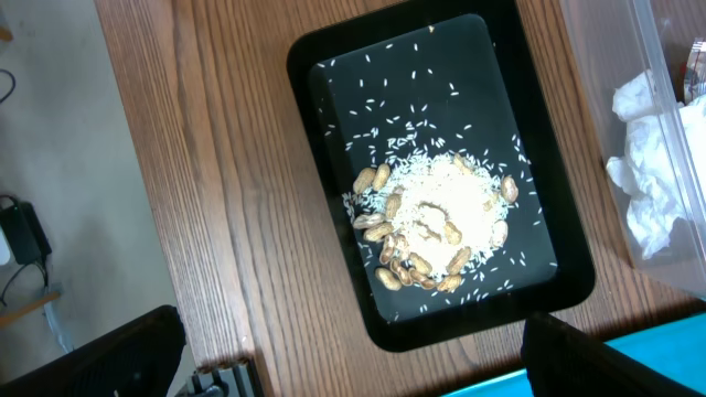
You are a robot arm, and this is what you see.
[request] Which is farther from the spot the photo was taken from, point column 203, row 141 or point column 621, row 21? Tell me briefly.
[reply] Point column 203, row 141 is farther.
[request] Check whether the distance from the camera to point column 431, row 279 exceeds 13 cm.
[reply] yes
[request] Quick one: depth of point column 163, row 231? In centimeters, please. Tell me briefly.
[reply] Looks like 34.4 cm.
